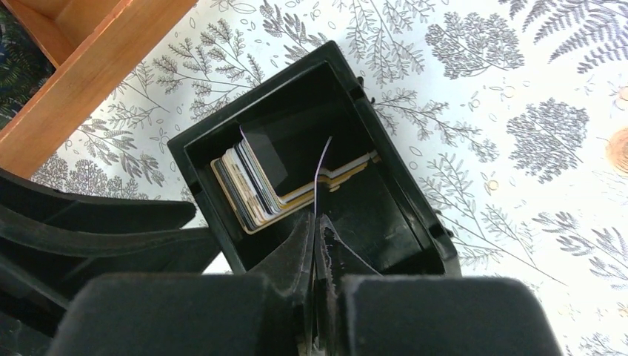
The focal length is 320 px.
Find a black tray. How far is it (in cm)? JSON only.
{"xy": [386, 224], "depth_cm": 25.1}
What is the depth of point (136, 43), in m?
0.265
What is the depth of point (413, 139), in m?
0.253
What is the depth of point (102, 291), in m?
0.032
